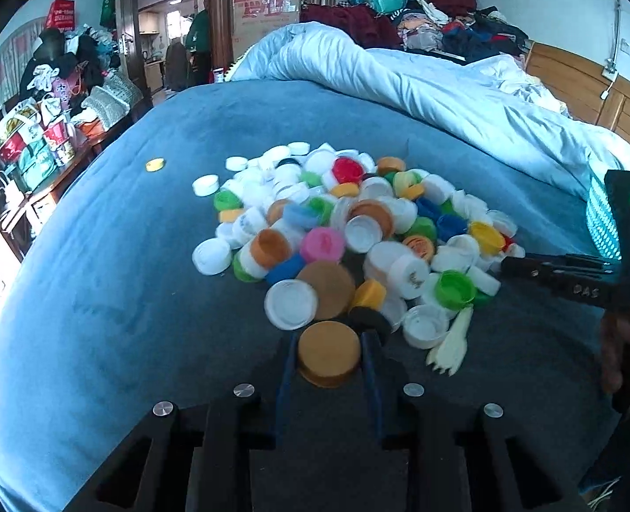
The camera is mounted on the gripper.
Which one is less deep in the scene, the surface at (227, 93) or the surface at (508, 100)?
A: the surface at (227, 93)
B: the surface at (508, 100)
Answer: B
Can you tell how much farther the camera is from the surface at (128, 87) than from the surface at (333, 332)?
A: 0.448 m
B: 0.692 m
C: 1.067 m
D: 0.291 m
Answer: C
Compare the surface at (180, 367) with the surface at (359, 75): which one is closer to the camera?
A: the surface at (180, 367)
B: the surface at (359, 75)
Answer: A
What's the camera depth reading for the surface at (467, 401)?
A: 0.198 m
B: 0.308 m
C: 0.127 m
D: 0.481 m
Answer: C
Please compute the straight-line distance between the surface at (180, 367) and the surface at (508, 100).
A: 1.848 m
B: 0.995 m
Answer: B
